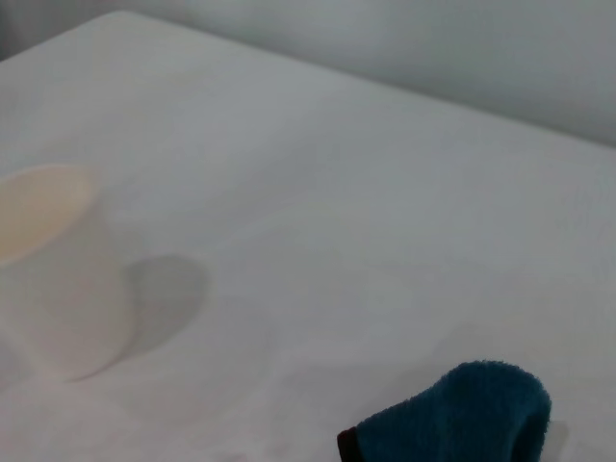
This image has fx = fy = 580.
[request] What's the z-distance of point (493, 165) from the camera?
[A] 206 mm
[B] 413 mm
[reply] B
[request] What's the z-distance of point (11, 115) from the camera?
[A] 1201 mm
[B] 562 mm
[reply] B
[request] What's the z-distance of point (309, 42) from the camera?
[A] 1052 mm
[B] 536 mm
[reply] B
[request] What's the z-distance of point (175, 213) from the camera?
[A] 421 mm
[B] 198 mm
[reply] A
